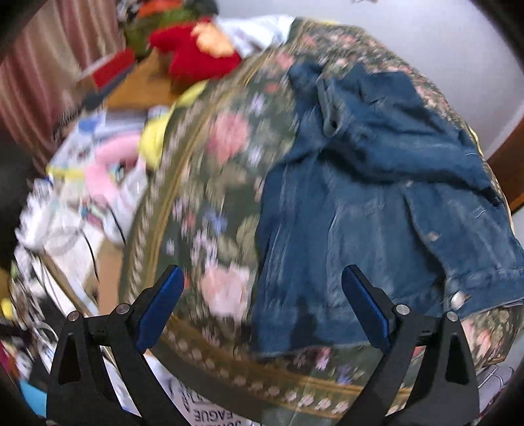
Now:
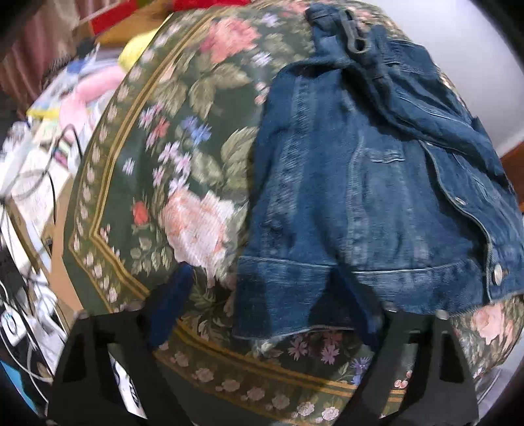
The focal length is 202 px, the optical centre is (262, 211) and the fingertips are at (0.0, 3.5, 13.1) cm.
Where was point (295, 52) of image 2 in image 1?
[282, 137]
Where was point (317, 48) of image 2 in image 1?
[299, 126]
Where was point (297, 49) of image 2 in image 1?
[283, 132]
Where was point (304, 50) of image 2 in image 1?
[289, 131]
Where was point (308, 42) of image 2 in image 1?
[292, 118]
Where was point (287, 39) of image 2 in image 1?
[273, 123]
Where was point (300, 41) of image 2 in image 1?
[285, 120]
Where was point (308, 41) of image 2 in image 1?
[292, 117]
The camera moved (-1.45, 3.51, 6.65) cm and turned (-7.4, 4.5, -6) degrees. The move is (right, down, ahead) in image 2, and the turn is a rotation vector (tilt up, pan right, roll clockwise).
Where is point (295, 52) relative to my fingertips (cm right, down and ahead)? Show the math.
In image 1: (282, 137)
Lens distortion: too large to triangulate
Estimated depth ≈ 13.7 cm
Right of the camera ≈ 3.0 cm
Down from the camera ≈ -14.1 cm
From the fingertips = (right, down, depth) - fingertips = (3.0, -14.1, 13.7) - (0.0, 3.5, 13.1) = (3.0, -17.6, 0.6) cm
Would the fingertips close on that exact spot? no
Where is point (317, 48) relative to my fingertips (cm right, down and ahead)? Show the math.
In image 1: (299, 126)
Lens distortion: too large to triangulate
Estimated depth ≈ 14.7 cm
Right of the camera ≈ 5.5 cm
Down from the camera ≈ -16.3 cm
From the fingertips = (right, down, depth) - fingertips = (5.5, -16.3, 14.7) - (0.0, 3.5, 13.1) = (5.5, -19.8, 1.6) cm
Would the fingertips close on that exact spot? no
